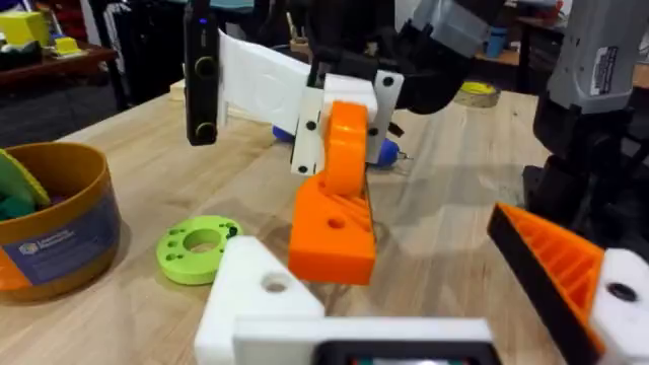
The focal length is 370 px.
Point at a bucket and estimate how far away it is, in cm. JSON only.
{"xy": [61, 233], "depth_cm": 30.4}
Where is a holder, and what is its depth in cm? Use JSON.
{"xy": [254, 294], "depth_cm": 12.4}
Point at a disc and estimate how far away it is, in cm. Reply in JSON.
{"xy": [198, 248], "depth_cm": 39.1}
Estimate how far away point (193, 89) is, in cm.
32.0
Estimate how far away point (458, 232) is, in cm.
43.8
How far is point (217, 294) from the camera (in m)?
0.123
